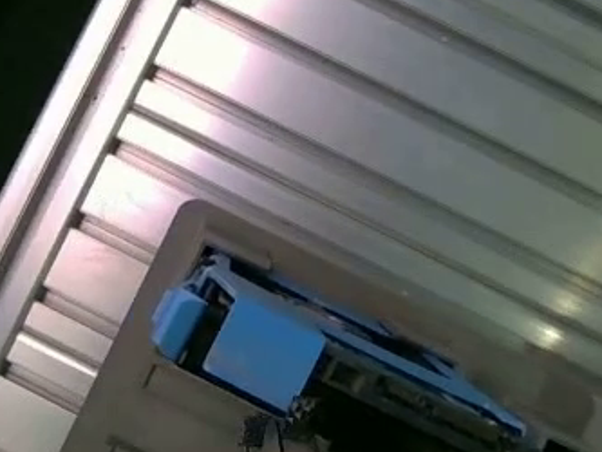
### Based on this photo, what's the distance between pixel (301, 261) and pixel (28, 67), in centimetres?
90.6

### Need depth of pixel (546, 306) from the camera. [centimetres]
35.9

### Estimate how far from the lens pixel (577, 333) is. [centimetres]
36.1

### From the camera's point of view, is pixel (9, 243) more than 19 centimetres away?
Yes

